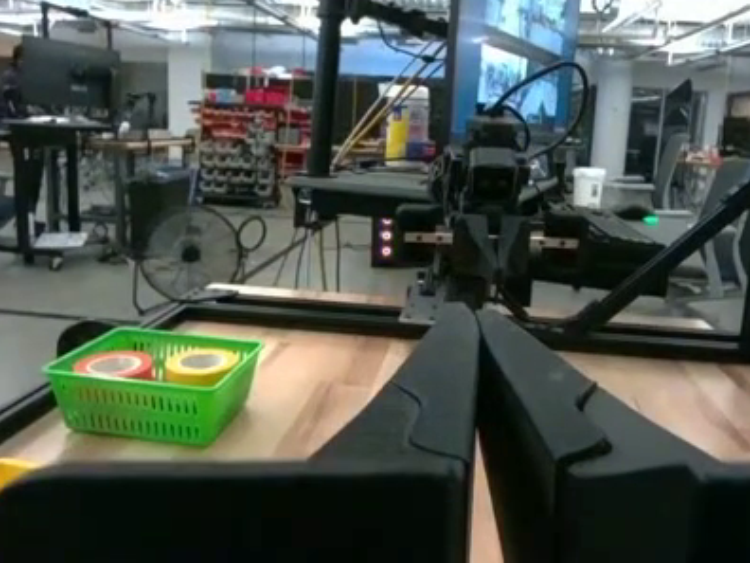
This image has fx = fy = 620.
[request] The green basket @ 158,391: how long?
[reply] 14.7 centimeters
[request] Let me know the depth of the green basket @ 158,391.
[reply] 42.8 centimeters
